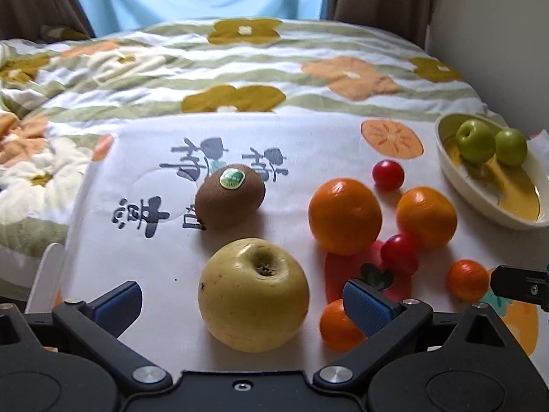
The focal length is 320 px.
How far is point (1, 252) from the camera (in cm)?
48.6
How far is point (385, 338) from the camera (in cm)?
7.5
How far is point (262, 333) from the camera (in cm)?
17.6
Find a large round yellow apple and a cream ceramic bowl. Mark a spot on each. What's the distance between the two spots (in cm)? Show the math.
Large round yellow apple: pixel (253, 295), depth: about 17.2 cm
Cream ceramic bowl: pixel (501, 214), depth: about 23.7 cm
Gap in the image plane: about 25.5 cm
Depth gap = 23.7 - 17.2 = 6.5 cm
Total distance = sqrt(gap in the image plane^2 + depth gap^2) = sqrt(25.5^2 + 6.5^2) = 26.3 cm
